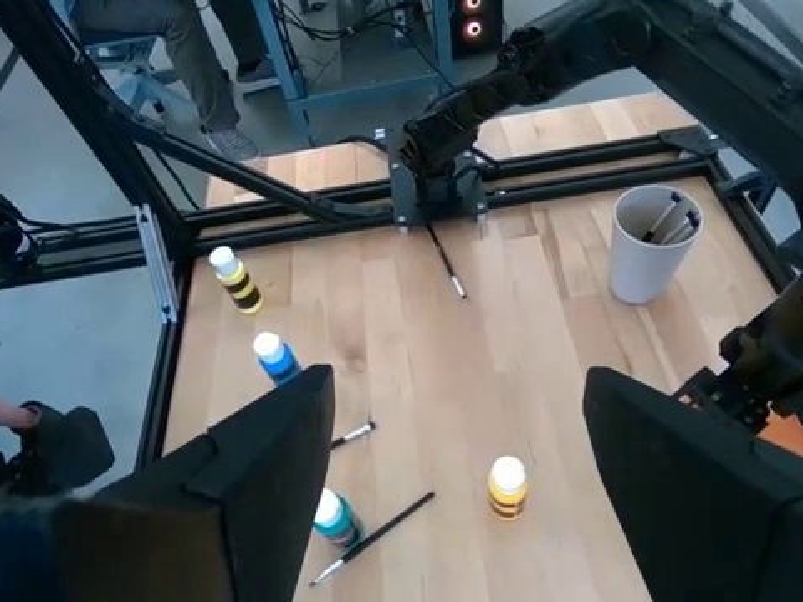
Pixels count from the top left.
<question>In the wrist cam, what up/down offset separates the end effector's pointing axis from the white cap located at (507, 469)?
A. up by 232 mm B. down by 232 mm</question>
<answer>B</answer>
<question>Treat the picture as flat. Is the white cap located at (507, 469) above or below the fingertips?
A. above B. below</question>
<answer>B</answer>
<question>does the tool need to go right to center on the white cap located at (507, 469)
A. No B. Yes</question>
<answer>B</answer>
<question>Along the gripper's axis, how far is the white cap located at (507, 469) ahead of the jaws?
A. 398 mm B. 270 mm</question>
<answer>B</answer>
